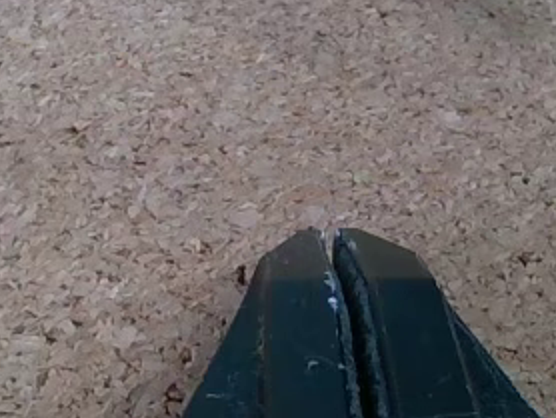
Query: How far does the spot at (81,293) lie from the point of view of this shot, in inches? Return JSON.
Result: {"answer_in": 4.3}
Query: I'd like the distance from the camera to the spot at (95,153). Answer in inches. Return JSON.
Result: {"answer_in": 4.9}
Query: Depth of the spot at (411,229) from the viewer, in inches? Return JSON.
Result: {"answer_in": 4.6}
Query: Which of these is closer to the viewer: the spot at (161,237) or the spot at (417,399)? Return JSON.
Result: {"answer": "spot at (417,399)"}
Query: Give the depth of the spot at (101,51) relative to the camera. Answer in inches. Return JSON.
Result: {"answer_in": 5.4}
